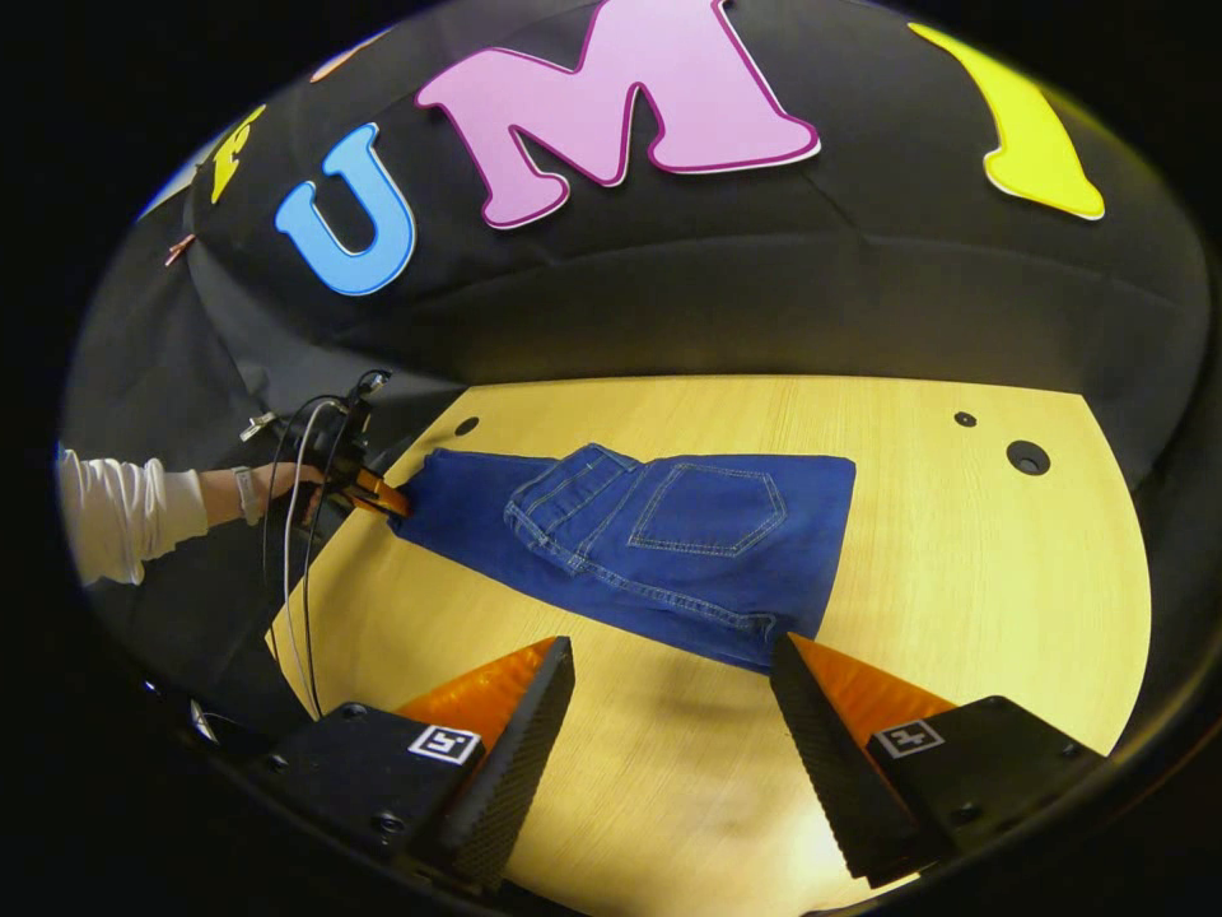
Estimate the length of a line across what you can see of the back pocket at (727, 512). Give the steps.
Actual size ~ 13.1 cm
Opposite edges: (647, 503), (784, 519)
Apparent size = sqrt((784 - 647)**2 + (519 - 503)**2) = 138 px
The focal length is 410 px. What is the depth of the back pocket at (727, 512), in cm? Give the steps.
Depth = focal length * actual size / apparent size = 410 * 13.1 / 138 = 38.9 cm
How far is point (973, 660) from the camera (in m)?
0.196
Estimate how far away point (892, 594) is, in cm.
26.7
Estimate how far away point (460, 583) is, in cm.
42.4
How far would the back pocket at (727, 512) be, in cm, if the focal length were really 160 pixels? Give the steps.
Depth = focal length * actual size / apparent size = 160 * 13.1 / 138 = 15.2 cm
